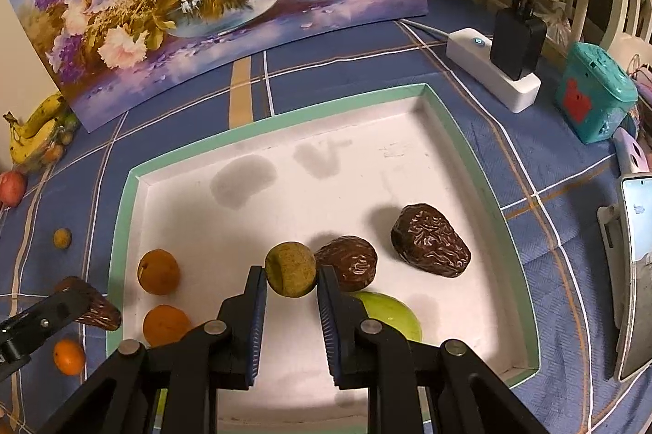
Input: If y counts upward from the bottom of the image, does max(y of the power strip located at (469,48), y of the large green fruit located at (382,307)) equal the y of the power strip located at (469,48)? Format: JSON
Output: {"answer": "yes"}
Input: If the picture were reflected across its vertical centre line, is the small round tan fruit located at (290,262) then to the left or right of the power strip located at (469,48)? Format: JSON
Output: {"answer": "right"}
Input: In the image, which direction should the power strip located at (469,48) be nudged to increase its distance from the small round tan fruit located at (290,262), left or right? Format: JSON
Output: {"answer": "right"}
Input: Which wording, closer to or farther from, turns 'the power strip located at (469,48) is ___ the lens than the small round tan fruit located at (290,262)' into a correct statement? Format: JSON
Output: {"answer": "farther from"}
